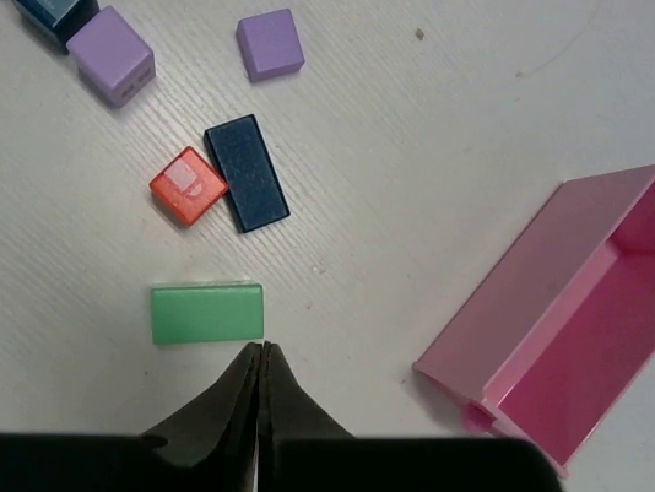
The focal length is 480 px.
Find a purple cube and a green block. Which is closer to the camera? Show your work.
Purple cube: pixel (112, 54), depth ≈ 23.0 cm
Green block: pixel (210, 312), depth ≈ 25.4 cm
Compare the depths: 23.0 < 25.4
Closer to the camera: purple cube
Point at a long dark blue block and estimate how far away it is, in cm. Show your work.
Position in the image: (234, 144)
Edge pixels: (227, 123), (264, 224)
Size in the image = √((264 - 227)² + (224 - 123)²) = 108 px
Real size ≈ 5.8 cm
Depth = focal length · real size / size in the image = 480 · 5.8 / 108 = 25.8 cm
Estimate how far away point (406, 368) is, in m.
0.315
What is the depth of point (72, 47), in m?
0.226
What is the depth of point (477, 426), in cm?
28.3
